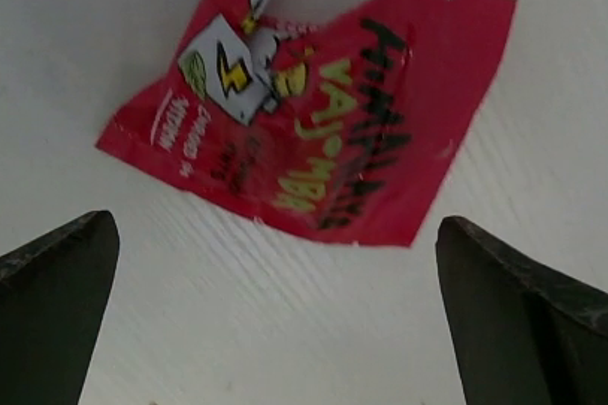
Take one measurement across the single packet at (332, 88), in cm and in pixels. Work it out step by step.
Real size: about 8.1 cm
Endpoints: (189, 25), (460, 144)
Size in pixels = sqrt((460 - 189)^2 + (144 - 25)^2) = 296 px
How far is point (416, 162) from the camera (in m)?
0.164
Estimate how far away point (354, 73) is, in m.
0.139
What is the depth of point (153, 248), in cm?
19.3
